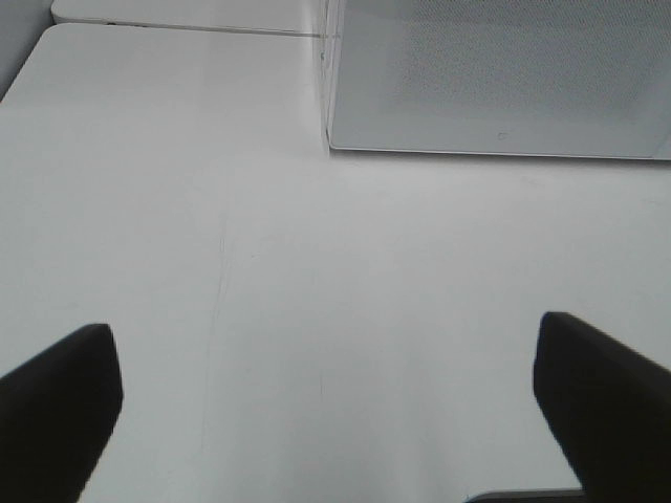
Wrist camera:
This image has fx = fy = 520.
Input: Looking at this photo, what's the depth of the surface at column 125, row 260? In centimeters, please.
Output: Close to 44.1 centimeters.
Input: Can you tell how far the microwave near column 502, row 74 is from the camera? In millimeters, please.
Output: I'd estimate 478 millimeters.
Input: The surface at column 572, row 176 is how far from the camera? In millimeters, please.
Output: 545 millimeters.
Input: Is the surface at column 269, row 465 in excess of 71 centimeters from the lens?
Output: Nope
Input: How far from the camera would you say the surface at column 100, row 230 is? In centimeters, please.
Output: Around 46.1 centimeters.
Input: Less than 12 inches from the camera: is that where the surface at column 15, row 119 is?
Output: Nope
